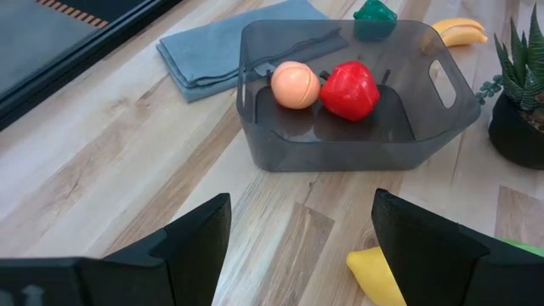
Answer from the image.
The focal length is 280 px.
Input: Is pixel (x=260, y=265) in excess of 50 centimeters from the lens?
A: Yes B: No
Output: B
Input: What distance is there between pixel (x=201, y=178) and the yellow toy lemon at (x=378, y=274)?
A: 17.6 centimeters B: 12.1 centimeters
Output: A
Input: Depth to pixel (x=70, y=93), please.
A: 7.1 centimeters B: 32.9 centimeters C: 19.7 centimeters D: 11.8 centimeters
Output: B
